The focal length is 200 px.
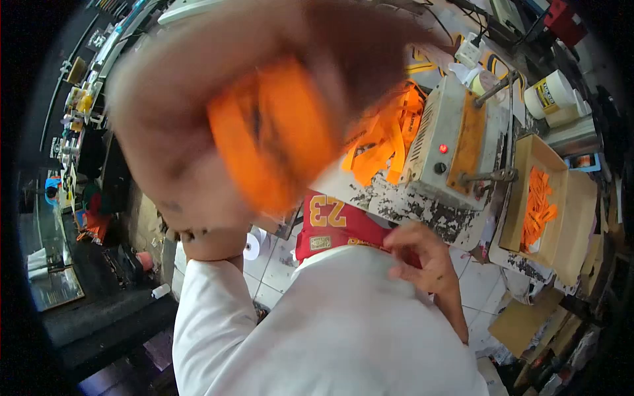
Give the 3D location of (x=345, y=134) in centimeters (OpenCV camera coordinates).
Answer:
(3.1, -11.9, 36.1)

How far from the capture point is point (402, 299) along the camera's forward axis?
10.32 inches

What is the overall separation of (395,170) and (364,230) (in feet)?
0.735

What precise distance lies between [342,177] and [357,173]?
0.029m

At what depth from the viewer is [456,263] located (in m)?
1.142

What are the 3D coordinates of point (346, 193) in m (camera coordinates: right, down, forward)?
(0.032, -0.009, 0.367)

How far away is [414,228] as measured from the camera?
266 mm

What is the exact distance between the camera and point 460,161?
224 mm

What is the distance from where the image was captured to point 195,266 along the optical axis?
20.9 cm

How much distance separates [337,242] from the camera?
53.0 cm

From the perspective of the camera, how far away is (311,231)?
55.1 cm

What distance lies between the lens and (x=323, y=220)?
0.548 m

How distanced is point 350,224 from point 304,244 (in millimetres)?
136

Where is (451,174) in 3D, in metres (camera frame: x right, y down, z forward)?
(0.159, -0.032, 0.226)

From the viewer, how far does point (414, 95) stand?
0.302 m
